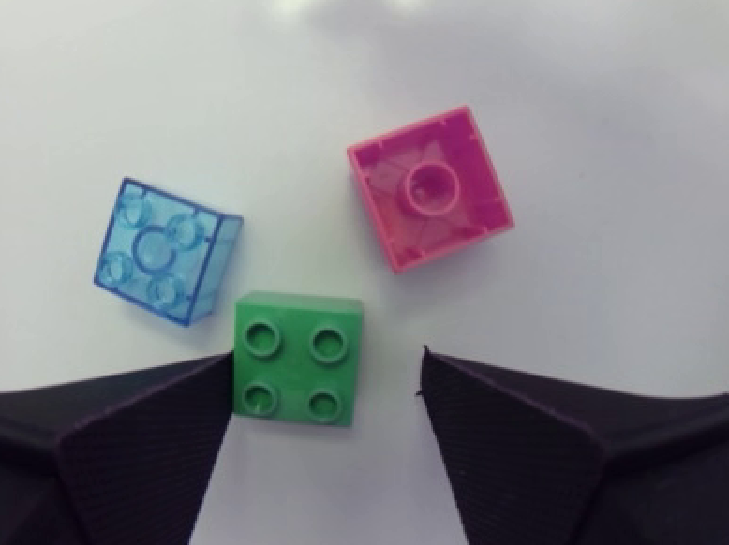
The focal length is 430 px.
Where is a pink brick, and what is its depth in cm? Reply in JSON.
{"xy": [428, 180], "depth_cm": 9.9}
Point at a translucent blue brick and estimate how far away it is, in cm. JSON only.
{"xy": [169, 236], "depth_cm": 10.3}
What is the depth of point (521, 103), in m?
0.114
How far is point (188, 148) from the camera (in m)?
0.120
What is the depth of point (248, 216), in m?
0.120
